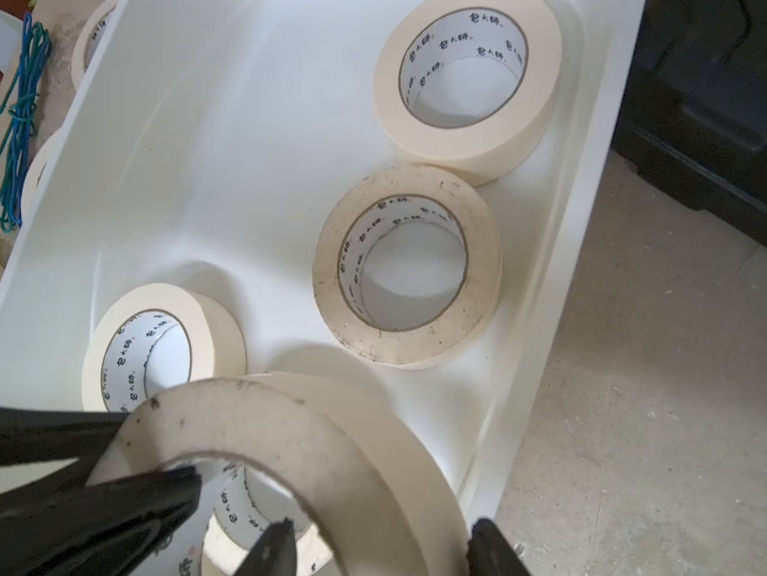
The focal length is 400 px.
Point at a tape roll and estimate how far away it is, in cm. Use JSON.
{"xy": [467, 68], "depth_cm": 28.7}
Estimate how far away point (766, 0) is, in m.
0.17
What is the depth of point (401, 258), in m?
0.28
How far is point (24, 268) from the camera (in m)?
0.26
